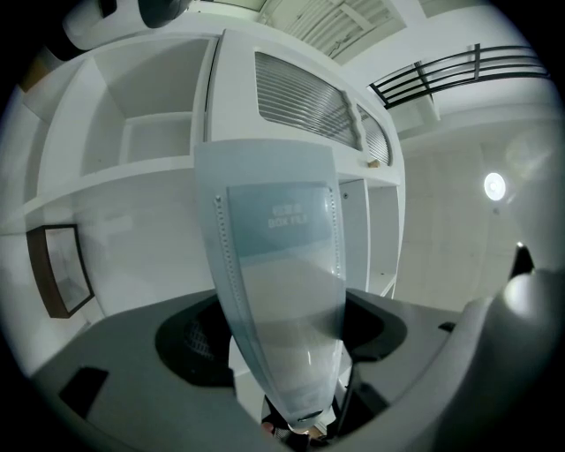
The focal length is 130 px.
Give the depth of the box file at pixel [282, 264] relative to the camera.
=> 8 centimeters.
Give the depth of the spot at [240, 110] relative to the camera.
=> 13 centimeters.
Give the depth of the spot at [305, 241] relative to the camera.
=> 8 centimeters.
